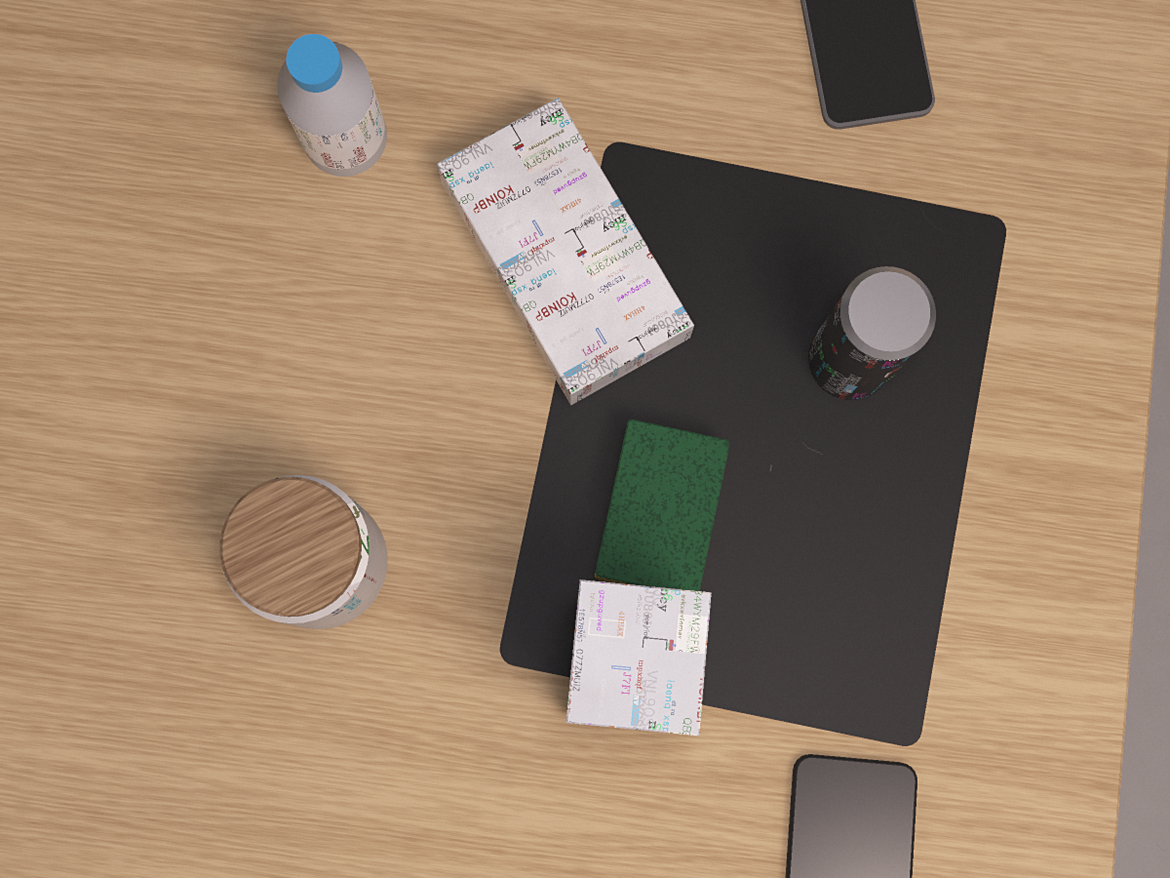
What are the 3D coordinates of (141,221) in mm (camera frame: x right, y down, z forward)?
(-283, -138, 1043)

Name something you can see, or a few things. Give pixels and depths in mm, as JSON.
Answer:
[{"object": "jar", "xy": [302, 553], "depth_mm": 895}]

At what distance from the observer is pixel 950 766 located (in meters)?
0.994

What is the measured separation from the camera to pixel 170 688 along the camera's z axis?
99.9cm

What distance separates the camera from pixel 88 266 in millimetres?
1039

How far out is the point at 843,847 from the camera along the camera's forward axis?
979 mm

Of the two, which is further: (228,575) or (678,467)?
(678,467)

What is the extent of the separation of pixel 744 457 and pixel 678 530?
0.243 feet

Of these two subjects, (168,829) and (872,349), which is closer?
(872,349)

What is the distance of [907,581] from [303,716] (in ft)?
1.245

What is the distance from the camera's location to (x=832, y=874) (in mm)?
976

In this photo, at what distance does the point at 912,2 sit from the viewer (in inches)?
41.73

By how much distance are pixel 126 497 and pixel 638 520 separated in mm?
319

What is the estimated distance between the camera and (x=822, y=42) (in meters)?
1.056

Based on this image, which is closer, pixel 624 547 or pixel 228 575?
pixel 228 575

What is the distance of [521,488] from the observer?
1.019 metres

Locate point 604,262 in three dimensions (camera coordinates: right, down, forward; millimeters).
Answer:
(12, -108, 1000)

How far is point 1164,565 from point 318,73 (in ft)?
3.495
